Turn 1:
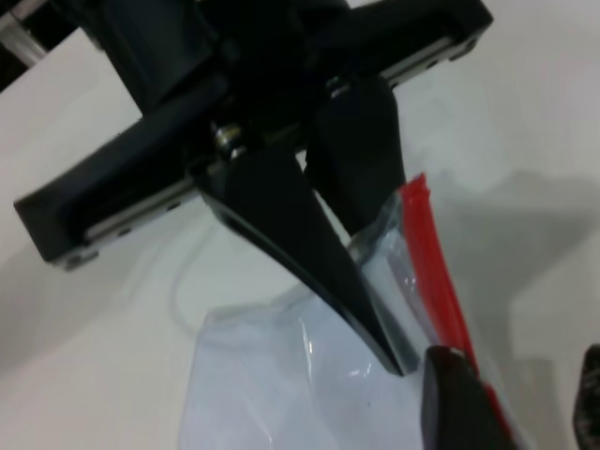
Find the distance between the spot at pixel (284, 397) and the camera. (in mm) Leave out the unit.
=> 265
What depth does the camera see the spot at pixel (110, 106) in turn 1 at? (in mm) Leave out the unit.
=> 488
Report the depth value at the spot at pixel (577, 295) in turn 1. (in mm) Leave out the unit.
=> 228
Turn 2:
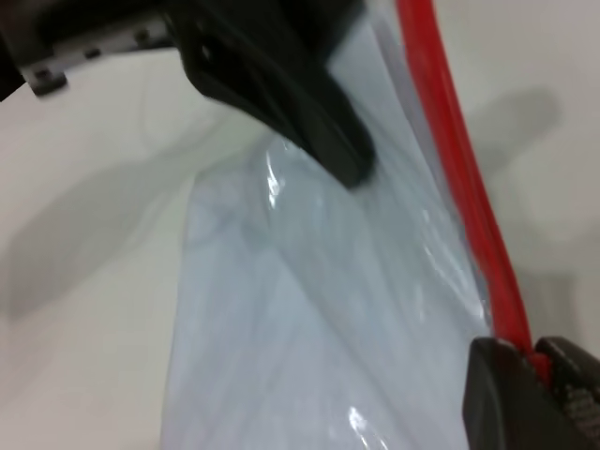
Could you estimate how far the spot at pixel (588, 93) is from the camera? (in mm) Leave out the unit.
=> 269
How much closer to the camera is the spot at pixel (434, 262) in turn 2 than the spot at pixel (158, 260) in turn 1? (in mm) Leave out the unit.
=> 103
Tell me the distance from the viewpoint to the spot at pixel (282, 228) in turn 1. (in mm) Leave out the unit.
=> 139
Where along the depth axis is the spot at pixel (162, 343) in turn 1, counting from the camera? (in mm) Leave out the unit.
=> 321
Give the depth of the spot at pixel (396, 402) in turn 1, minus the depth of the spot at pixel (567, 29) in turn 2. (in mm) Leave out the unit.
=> -57
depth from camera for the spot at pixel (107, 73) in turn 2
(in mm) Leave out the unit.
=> 511
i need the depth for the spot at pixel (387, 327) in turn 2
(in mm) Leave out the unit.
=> 253
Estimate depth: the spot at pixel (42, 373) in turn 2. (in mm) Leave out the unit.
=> 350
